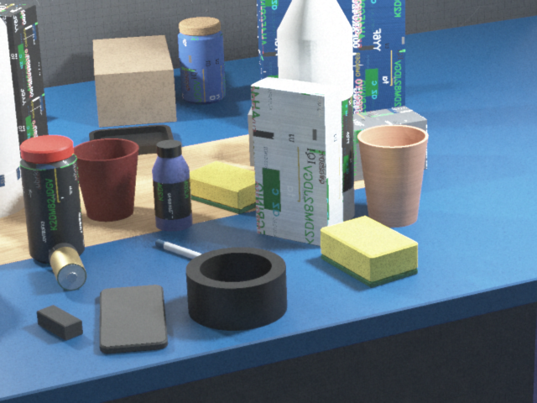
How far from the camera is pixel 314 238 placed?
1.617m

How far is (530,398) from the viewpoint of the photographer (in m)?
2.907

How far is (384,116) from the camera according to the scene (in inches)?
72.28

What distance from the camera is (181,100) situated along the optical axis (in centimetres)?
217.4

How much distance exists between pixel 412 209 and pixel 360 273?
174 millimetres

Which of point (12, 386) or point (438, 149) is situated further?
point (438, 149)

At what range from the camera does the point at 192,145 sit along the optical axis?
6.456 ft

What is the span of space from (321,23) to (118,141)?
0.320m

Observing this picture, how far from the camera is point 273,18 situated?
1.938 meters

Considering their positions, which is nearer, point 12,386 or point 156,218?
point 12,386

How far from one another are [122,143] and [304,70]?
0.910 ft

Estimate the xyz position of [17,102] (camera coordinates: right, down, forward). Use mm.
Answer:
(-339, -133, 1869)

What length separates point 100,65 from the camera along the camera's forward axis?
2077 mm

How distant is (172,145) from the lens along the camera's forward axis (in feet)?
5.418

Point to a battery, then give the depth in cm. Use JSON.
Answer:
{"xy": [67, 266], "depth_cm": 151.4}

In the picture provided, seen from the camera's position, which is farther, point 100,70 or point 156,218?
point 100,70

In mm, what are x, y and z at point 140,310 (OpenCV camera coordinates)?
(-134, 114, 1455)

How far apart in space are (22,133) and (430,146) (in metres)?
0.563
